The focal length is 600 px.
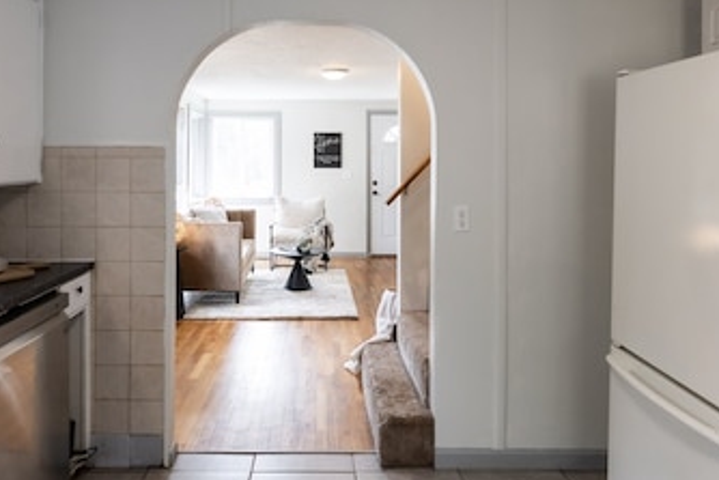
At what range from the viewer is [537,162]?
2.65 m

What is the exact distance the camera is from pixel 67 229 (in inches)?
99.8

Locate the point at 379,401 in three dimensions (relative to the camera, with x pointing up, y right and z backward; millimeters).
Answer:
(-713, 80, -2879)

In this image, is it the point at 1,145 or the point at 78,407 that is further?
the point at 78,407

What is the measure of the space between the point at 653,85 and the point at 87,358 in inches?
94.3

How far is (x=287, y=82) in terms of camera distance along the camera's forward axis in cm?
667

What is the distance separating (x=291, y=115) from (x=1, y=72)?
6342mm

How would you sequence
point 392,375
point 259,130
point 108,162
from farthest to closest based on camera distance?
point 259,130 > point 392,375 > point 108,162

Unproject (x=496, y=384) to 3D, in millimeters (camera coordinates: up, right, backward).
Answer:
(-603, 581, -2771)

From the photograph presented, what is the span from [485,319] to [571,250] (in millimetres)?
477

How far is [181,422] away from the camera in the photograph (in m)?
3.14

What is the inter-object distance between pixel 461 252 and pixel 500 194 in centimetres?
30

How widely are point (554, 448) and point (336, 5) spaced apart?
84.4 inches

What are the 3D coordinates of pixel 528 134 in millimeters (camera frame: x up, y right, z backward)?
(471, 725, -2631)

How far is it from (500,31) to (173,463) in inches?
92.8

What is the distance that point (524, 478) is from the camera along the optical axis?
9.01 feet

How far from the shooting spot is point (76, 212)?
2528 mm

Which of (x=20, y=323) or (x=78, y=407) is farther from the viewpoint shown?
(x=78, y=407)

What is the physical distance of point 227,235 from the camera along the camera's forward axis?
5392 mm

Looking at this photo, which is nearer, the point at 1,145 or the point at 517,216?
the point at 1,145

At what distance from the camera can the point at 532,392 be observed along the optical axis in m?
2.79

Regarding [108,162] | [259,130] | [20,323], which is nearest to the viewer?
[20,323]

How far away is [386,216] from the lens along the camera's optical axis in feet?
28.1
